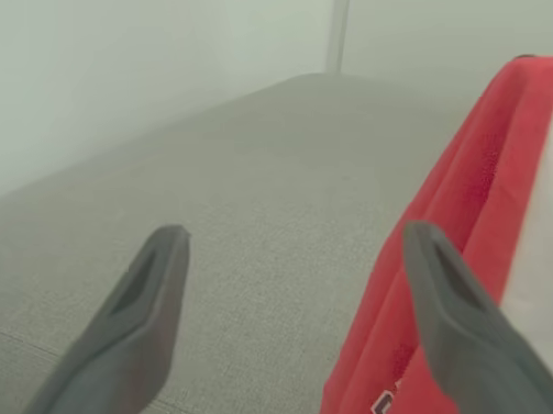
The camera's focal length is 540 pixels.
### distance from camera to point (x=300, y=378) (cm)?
39.6

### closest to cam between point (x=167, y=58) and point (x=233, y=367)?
point (x=233, y=367)

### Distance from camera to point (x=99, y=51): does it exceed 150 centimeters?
no

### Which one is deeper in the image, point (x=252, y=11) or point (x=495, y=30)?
point (x=495, y=30)

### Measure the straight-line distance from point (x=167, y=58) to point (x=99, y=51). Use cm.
15.9

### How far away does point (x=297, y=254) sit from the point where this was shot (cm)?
52.7

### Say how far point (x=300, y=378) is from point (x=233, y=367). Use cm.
5.1

